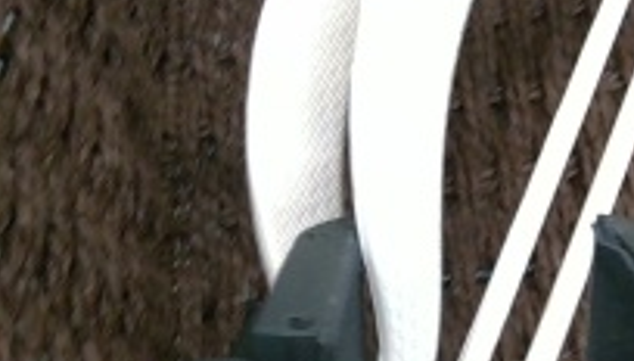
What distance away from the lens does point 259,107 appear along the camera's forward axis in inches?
3.76

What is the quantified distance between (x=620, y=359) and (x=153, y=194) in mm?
125

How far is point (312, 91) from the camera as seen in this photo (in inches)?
3.78

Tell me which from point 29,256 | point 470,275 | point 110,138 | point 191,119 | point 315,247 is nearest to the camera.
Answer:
point 315,247

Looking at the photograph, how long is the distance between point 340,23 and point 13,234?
0.058m

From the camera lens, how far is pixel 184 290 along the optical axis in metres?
0.183

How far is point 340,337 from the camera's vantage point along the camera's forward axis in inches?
2.92

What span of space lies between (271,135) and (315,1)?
0.064 ft

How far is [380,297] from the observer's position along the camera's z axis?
0.306 feet

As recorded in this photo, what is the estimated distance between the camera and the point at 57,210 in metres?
0.122

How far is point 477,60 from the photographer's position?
19.9 centimetres

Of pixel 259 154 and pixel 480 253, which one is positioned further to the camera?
pixel 480 253

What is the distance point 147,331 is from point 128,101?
54 mm

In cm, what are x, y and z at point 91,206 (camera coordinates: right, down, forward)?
(-4.2, 0.5, 13.5)

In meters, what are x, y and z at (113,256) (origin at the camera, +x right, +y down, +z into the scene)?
(-0.042, 0.016, 0.146)

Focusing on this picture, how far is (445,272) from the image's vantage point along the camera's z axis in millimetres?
176

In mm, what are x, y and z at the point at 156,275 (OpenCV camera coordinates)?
(-39, 24, 173)

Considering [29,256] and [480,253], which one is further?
[480,253]

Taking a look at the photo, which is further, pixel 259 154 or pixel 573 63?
pixel 573 63

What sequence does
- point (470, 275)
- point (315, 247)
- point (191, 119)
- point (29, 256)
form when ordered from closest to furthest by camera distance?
point (315, 247) → point (29, 256) → point (470, 275) → point (191, 119)

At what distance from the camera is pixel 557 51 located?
0.643 ft

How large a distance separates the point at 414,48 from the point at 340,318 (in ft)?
0.128

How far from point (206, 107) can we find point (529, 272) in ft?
0.338
